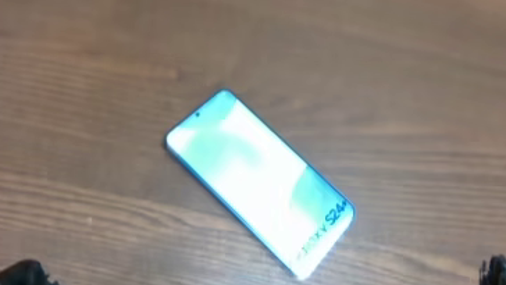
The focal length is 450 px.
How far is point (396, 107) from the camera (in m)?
0.44
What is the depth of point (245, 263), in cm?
34.7
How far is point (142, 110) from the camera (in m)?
0.39
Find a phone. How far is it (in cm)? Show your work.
Location: (284, 200)
Endpoints: (195, 112), (330, 246)
Size in pixels = sqrt((330 - 195)**2 + (246 - 112)**2) = 190 px
Actual size ~ 15.6 cm
Depth = focal length * actual size / size in pixels = 450 * 15.6 / 190 = 36.9 cm
